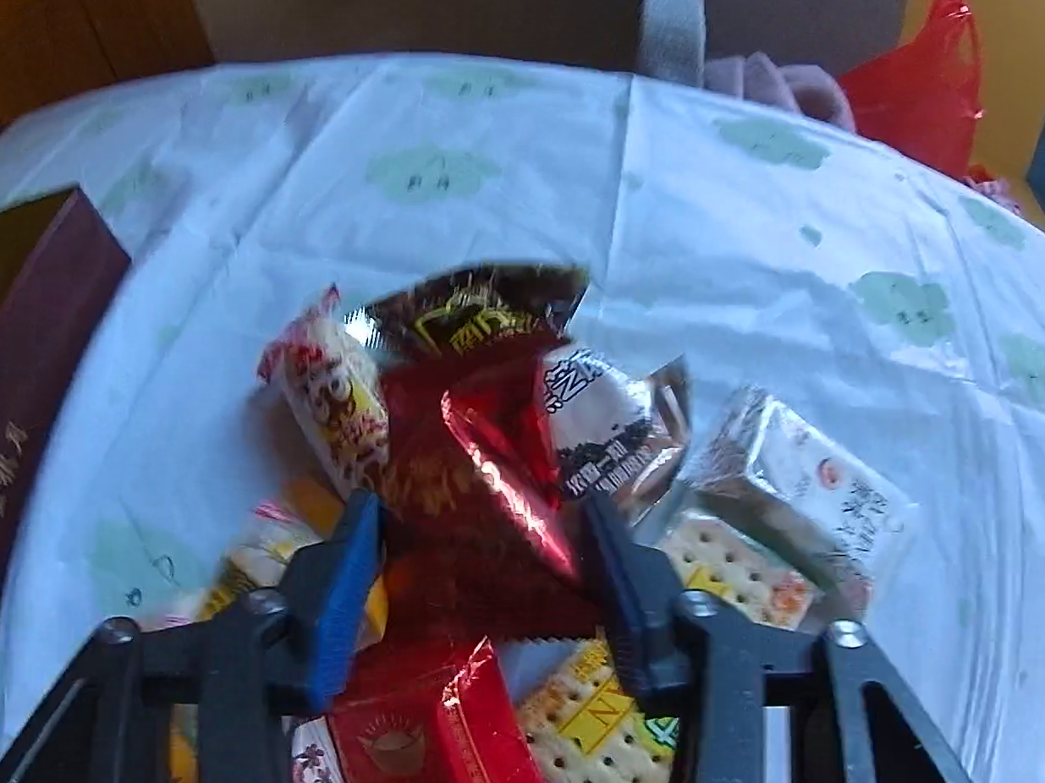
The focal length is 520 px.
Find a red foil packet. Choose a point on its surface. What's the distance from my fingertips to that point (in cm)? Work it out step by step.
Where the fingertips would meet: at (484, 508), depth ~ 12.9 cm
Red foil packet: at (480, 549), depth ~ 10.1 cm
Ahead = object depth - fingertip depth = 10.1 - 12.9 = -2.8 cm
Right of the fingertips ~ -0.1 cm
Down from the fingertips ~ 0.1 cm
Straight-line distance = sqrt(ahead**2 + right**2 + down**2) = sqrt((-2.8)**2 + (-0.1)**2 + 0.1**2) = 2.8 cm
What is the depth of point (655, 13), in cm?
40.0
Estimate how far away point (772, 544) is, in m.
0.129
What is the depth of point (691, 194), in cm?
22.2
